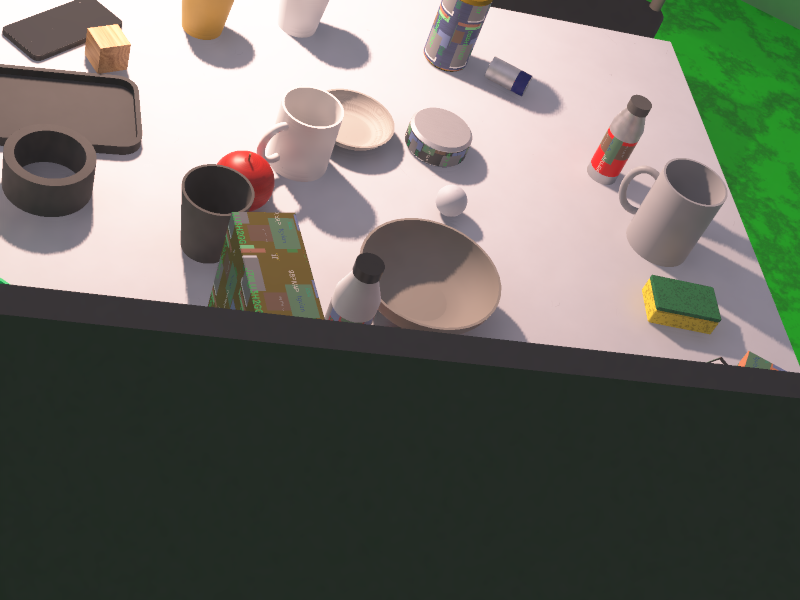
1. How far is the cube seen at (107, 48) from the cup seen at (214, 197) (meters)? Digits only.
0.28
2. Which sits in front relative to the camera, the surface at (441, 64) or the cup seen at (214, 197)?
cup seen at (214, 197)
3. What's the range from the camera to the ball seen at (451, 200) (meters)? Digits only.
1.44
